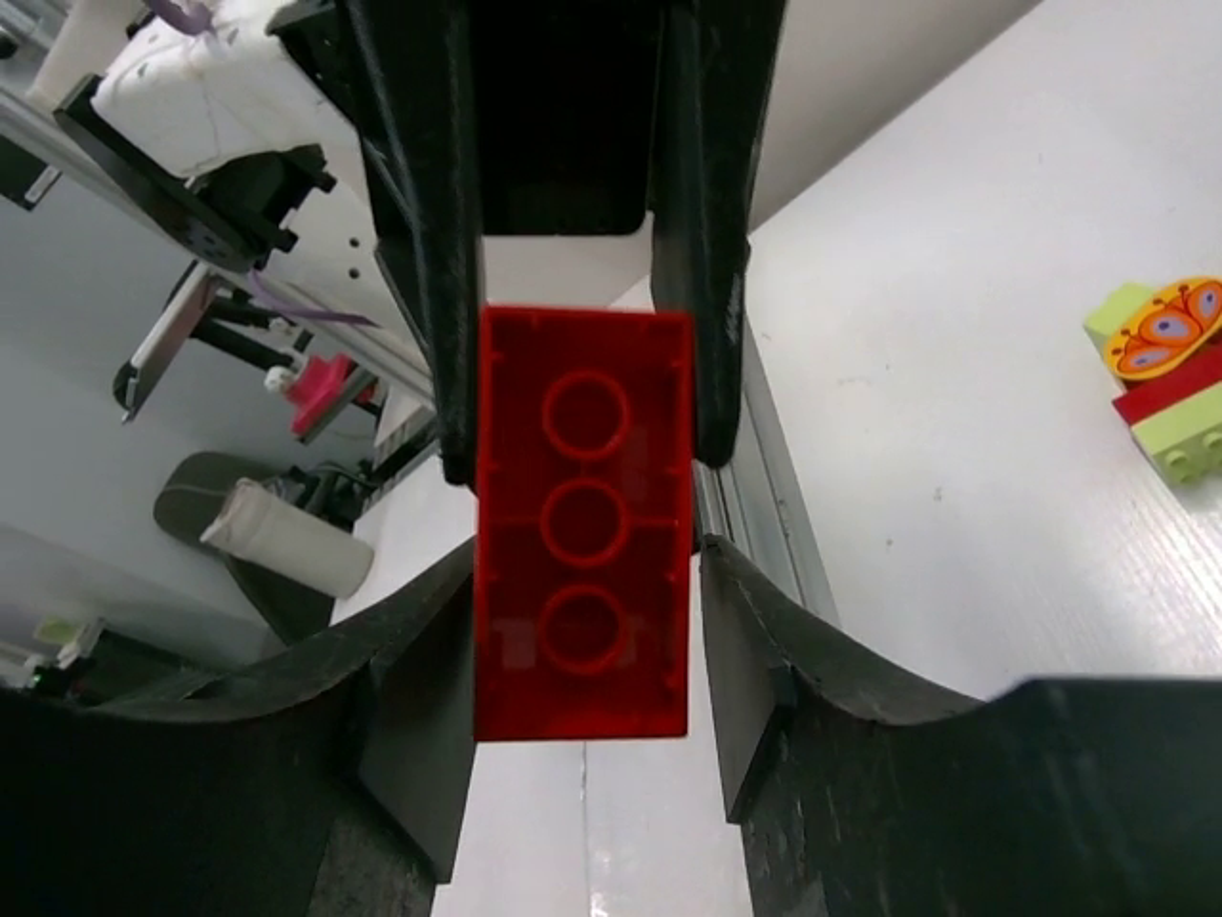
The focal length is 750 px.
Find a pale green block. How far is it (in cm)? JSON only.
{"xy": [1131, 297], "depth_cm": 38.7}
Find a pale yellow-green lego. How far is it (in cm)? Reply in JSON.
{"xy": [1180, 438], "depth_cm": 33.5}
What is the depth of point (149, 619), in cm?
263.7
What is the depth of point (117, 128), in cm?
37.4
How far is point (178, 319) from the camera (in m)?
0.908
